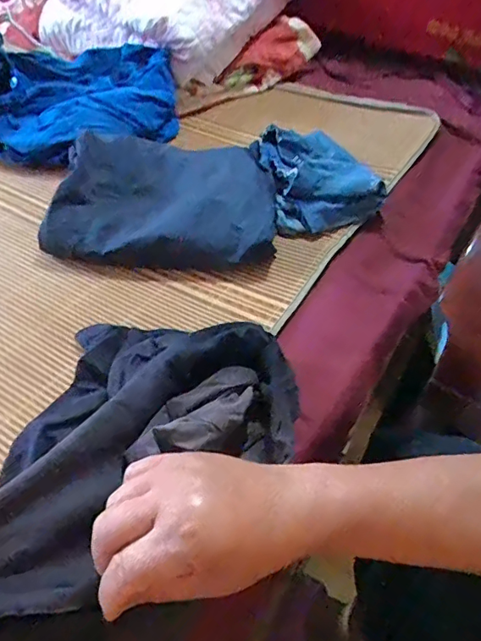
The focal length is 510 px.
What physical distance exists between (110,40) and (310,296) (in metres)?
0.682

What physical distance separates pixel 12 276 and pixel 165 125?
1.309ft

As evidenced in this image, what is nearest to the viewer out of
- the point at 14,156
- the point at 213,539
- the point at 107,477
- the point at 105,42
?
the point at 213,539

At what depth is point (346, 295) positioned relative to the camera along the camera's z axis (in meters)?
0.618

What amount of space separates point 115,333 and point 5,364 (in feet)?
0.378

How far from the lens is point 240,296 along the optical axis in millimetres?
609

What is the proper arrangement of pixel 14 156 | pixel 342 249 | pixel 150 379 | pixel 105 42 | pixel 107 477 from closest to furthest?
1. pixel 107 477
2. pixel 150 379
3. pixel 342 249
4. pixel 14 156
5. pixel 105 42

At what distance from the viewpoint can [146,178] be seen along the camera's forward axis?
2.265 feet

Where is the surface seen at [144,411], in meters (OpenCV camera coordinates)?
(-0.071, 0.067, 0.377)

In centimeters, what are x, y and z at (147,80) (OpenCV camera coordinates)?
(-16.1, -41.8, 89.2)

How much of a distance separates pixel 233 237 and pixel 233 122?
21.56 inches

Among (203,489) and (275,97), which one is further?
(275,97)

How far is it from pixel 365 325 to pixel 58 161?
1.712 ft

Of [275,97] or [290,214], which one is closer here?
[290,214]

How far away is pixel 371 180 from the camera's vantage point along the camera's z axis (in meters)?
0.670

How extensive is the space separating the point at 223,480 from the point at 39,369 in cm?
29.5

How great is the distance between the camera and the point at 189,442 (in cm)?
36.5

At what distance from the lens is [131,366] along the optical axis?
19.18 inches

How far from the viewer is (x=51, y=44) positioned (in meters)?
1.014

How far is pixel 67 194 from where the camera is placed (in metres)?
0.655

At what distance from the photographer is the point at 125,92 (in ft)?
2.702

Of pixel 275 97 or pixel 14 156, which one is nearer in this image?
pixel 14 156

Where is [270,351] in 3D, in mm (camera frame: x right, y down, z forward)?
(27, 27, 453)
